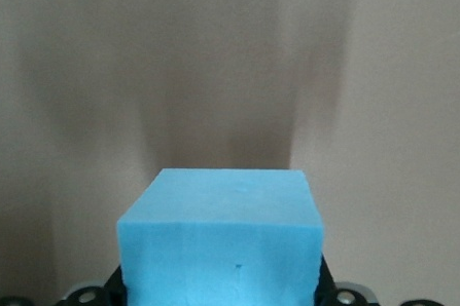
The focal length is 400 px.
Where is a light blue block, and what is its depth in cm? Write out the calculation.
Pixel: (220, 244)
Opposite edges: (121, 267), (319, 267)
Size in pixels = 319 - 121 = 198 px
Real size ≈ 5.8 cm
Depth = focal length · real size / size in pixels = 400 · 5.8 / 198 = 11.7 cm
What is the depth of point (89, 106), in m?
0.183
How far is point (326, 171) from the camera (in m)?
0.202
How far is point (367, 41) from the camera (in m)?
0.186
